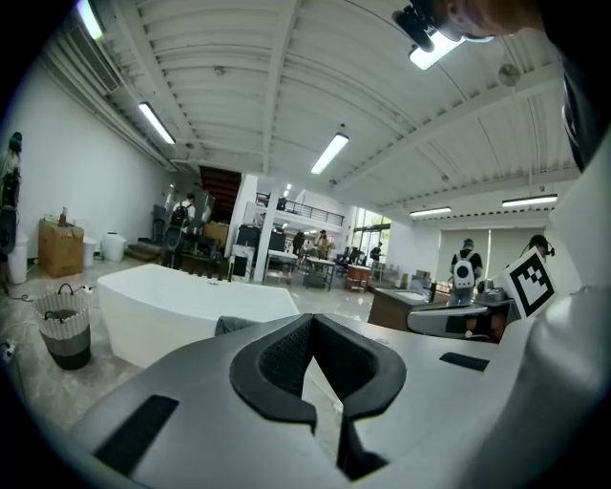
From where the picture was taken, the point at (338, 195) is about 4.011m away.
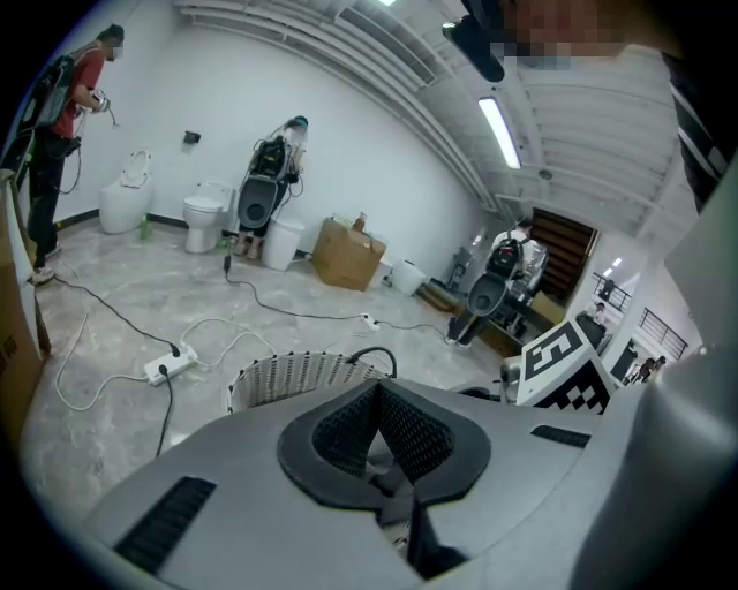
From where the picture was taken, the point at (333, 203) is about 2.177m away.
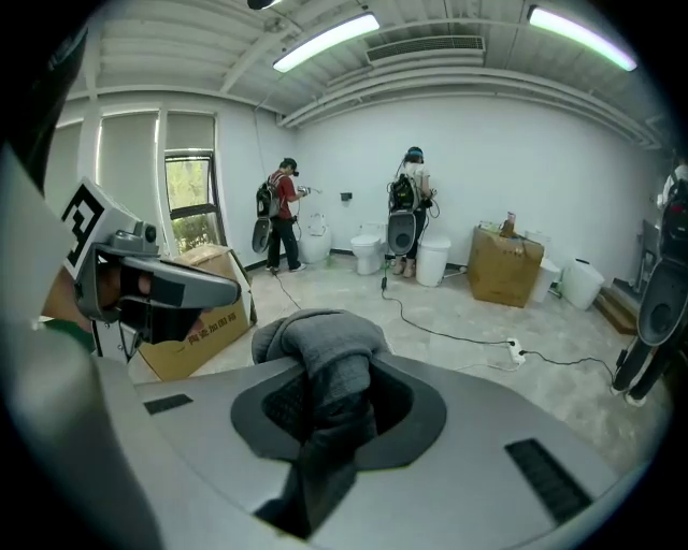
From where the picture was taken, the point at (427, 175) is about 1.460m away.
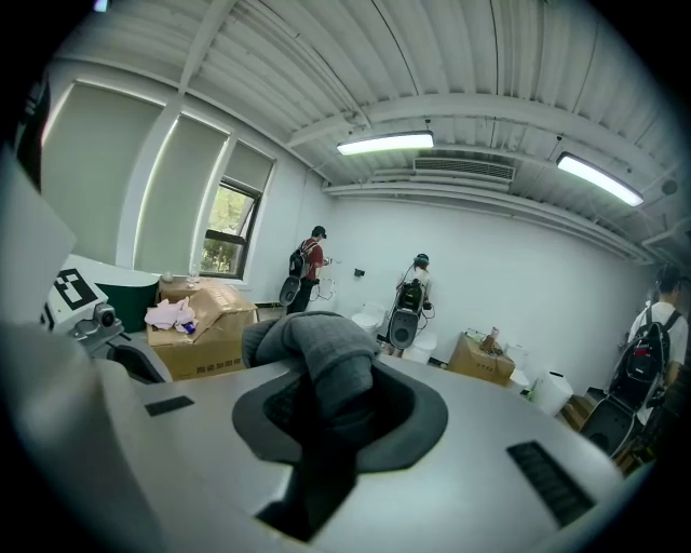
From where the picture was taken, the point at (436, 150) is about 1.666m away.
